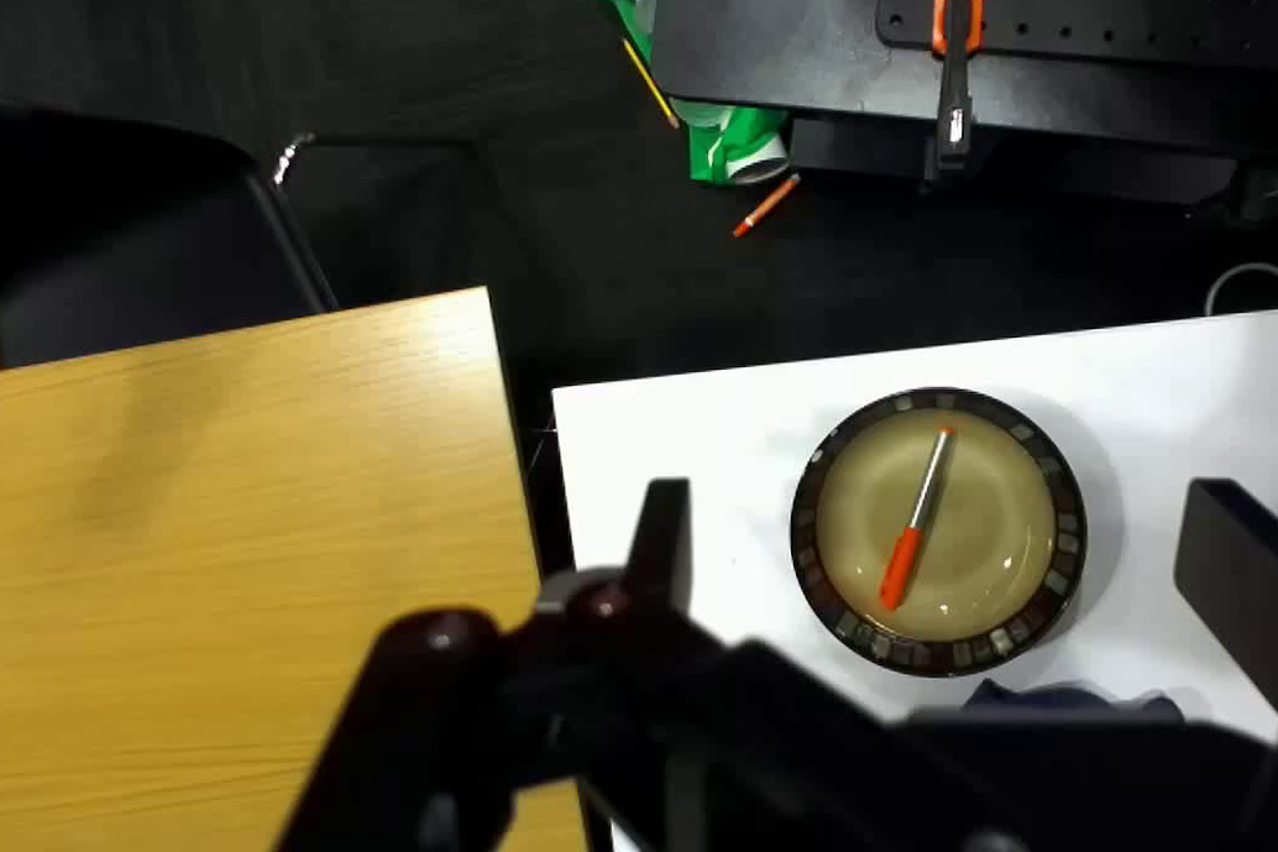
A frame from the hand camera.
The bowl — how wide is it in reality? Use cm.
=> 19.9
